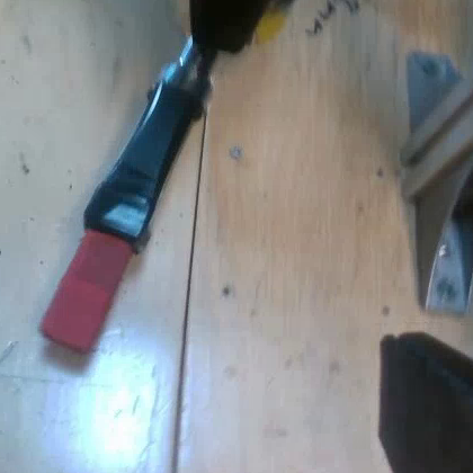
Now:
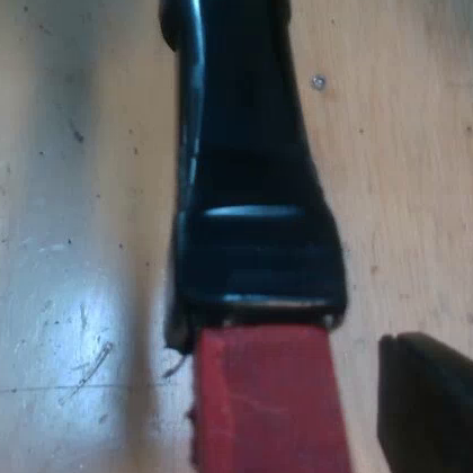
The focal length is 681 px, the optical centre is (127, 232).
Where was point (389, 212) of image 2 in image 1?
[276, 267]
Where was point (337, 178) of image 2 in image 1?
[237, 232]
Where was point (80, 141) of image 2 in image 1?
[26, 172]
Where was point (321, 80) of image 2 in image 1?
[238, 151]
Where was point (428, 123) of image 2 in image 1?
[325, 197]
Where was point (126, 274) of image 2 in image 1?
[41, 286]
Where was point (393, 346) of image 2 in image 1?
on the gripper
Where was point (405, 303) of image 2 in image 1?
[275, 345]
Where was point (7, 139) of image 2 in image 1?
out of view
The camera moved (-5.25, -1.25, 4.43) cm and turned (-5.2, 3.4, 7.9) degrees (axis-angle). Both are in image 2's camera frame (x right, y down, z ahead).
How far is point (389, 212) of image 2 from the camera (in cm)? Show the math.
Same point in image 1: (276, 267)
Lens distortion: small
Corrected for the turn = (276, 267) rotated by (5.2, -3.4, -7.9) degrees = (233, 187)
Shift in x = 233 - 389 = -156 px
Pixels from centre = 233 - 127 = 106 px
Depth = (focal length · move right - pixels from centre · move ahead) / shift = (681 · (-5.25) - 106 · 4.43) / (-156) = (-3575.25 - 469.58) / (-156) = -4044.83 / (-156) = 25.9 cm
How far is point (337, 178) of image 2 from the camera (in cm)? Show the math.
Same point in image 1: (237, 232)
Lens distortion: small
Corrected for the turn = (237, 232) rotated by (5.2, -3.4, -7.9) degrees = (191, 158)
Shift in x = 191 - 337 = -146 px
Pixels from centre = 191 - 127 = 64 px
Depth = (focal length · move right - pixels from centre · move ahead) / shift = (681 · (-5.25) - 64 · 4.43) / (-146) = (-3575.25 - 283.52) / (-146) = -3858.77 / (-146) = 26.4 cm
